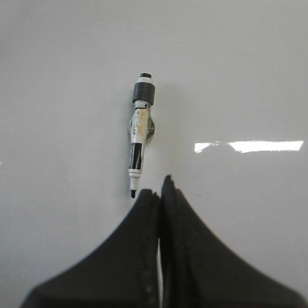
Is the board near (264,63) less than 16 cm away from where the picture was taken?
nope
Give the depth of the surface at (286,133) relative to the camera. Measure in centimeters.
35.1 cm
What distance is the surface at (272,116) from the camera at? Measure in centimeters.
35.4 cm
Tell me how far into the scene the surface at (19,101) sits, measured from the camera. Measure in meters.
0.379 m
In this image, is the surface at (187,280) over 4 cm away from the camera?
yep
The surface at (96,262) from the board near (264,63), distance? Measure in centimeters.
34.4 cm
